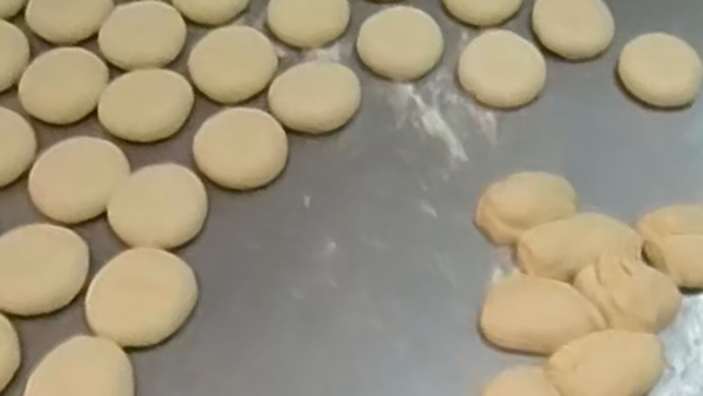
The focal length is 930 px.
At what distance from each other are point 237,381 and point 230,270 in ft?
0.260

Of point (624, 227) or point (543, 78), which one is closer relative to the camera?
point (624, 227)

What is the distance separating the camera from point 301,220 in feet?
2.169

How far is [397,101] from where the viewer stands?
2.354ft

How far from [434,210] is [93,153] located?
0.813 feet

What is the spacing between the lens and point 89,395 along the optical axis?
23.11 inches

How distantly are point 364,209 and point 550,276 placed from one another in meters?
0.140

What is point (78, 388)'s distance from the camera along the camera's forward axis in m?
0.587

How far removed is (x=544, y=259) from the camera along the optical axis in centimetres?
61.9

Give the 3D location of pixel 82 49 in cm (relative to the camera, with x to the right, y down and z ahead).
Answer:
(-20.7, -11.5, 72.2)

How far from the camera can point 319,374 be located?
1.958 feet

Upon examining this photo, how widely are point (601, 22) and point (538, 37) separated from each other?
5.5 cm

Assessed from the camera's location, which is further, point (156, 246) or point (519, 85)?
point (519, 85)

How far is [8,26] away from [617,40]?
1.609ft

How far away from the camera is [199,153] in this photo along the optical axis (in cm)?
67.5

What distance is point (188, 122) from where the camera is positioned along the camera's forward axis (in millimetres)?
701

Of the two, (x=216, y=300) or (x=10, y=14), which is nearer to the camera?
(x=216, y=300)

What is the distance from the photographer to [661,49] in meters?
0.700

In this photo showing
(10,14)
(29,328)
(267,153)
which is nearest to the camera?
(29,328)

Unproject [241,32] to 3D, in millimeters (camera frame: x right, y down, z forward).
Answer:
(-87, -132, 736)

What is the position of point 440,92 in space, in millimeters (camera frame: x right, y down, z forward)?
(70, -83, 724)

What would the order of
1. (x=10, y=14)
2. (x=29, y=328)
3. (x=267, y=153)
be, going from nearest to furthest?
(x=29, y=328)
(x=267, y=153)
(x=10, y=14)

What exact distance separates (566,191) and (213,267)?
0.247 m
